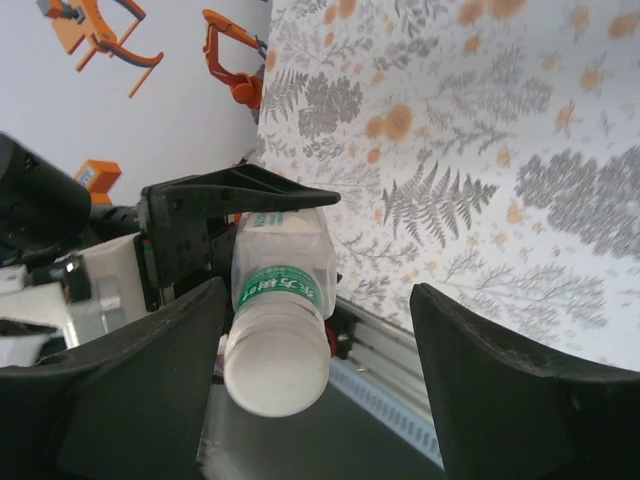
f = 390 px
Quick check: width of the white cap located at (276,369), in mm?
38 mm
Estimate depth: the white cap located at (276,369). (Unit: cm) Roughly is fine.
14 cm
